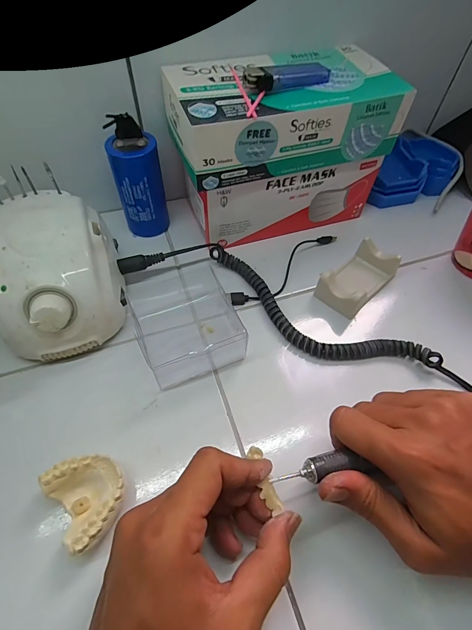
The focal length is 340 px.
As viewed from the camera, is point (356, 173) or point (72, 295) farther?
point (356, 173)

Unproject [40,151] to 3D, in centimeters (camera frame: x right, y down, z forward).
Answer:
(-21.8, -18.3, 37.5)

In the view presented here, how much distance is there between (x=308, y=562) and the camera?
225mm

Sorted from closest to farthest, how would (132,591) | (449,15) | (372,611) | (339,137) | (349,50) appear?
(132,591), (372,611), (339,137), (349,50), (449,15)

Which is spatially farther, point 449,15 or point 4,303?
point 449,15

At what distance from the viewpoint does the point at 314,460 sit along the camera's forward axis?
8.72 inches

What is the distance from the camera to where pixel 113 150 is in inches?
12.65

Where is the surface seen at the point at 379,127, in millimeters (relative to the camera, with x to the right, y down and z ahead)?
(136, -178, 319)

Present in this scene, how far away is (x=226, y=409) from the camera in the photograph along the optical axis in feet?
0.933

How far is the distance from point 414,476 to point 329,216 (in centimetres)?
29.8

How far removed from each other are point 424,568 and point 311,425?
0.110 metres

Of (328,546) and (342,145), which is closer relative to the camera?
(328,546)

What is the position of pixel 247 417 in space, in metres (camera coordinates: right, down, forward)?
(0.009, 0.085, 0.281)

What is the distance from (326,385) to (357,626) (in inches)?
6.21

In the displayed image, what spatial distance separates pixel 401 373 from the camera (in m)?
0.307

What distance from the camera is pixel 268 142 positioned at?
0.290m

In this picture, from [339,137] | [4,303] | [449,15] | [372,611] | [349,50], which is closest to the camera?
[372,611]

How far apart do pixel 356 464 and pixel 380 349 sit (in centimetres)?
12.0

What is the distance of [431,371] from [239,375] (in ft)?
0.571

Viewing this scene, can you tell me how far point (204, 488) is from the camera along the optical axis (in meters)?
0.182

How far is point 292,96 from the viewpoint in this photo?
292mm

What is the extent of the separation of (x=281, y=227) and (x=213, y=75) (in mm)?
164

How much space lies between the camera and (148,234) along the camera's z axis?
396 mm
